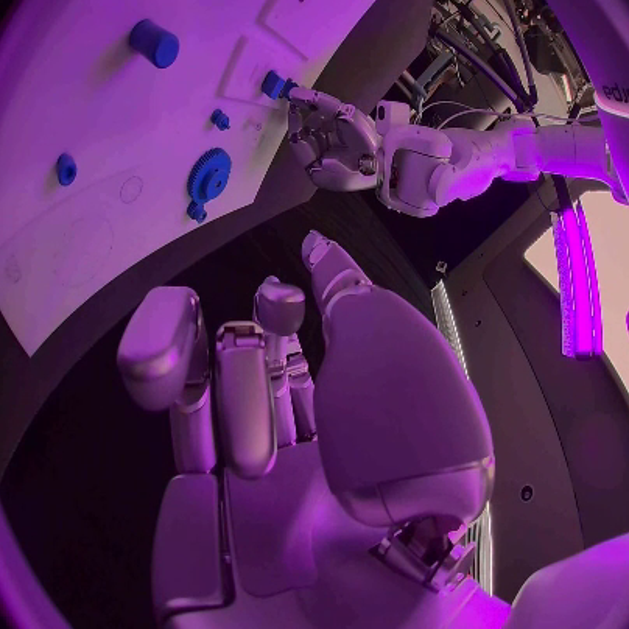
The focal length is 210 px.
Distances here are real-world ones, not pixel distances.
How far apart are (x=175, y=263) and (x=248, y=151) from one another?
0.18 metres

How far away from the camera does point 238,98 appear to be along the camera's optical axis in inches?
6.59

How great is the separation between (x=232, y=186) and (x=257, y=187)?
89 mm

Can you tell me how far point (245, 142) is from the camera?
0.24 meters

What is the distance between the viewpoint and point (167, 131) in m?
0.13

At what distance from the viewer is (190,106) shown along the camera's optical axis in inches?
5.30

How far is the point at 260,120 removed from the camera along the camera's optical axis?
0.23m

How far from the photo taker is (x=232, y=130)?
0.20 meters

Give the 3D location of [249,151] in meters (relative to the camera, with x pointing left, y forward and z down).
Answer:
(0.097, 0.266, -0.189)

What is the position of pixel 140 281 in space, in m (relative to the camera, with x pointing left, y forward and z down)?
(0.239, 0.234, -0.037)

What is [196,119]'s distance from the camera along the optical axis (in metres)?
0.15

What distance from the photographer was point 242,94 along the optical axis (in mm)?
166

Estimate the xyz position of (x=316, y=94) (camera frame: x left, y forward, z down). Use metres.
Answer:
(0.001, 0.198, -0.208)

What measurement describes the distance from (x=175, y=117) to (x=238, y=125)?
95 mm

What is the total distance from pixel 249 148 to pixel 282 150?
0.11 meters

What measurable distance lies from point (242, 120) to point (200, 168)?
0.07 meters

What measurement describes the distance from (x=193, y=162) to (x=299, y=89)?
140mm

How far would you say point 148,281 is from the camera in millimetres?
252
